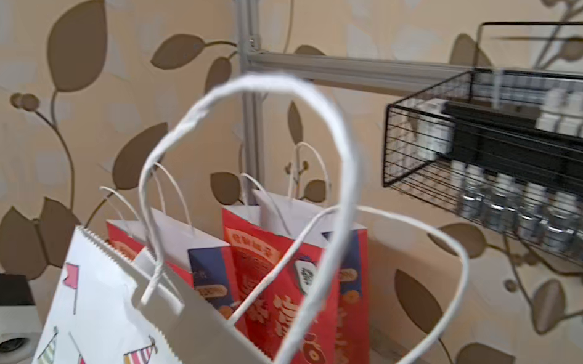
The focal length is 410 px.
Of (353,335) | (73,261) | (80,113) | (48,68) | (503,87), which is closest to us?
(73,261)

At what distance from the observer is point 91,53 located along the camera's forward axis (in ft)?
2.278

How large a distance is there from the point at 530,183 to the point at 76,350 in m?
0.362

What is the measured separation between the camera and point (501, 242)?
569 mm

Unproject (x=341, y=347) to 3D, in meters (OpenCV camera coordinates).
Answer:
(0.063, 0.197, 0.523)

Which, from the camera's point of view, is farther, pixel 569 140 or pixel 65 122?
pixel 65 122

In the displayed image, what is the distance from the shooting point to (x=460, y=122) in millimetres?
411

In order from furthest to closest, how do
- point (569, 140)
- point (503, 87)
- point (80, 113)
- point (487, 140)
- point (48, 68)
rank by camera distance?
point (80, 113) > point (48, 68) > point (503, 87) > point (487, 140) > point (569, 140)

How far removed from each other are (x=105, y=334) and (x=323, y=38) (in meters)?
0.602

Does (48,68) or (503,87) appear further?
(48,68)

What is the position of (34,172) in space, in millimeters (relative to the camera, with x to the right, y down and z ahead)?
(-446, -18, 669)

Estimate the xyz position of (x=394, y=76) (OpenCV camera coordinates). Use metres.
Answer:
(0.131, -0.126, 0.615)

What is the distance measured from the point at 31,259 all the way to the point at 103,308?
66.0 cm

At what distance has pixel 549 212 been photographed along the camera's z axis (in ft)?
1.215

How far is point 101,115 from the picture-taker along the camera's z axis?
2.375 feet

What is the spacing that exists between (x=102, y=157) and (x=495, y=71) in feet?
2.011

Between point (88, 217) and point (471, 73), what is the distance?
64.6 centimetres

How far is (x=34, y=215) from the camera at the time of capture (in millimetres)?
680

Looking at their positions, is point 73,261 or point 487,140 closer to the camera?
point 73,261

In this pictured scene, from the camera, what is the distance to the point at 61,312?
18.6 cm

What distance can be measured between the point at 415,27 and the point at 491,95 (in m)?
0.137

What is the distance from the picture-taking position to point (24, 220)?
2.205 ft

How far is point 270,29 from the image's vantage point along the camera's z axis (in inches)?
30.18
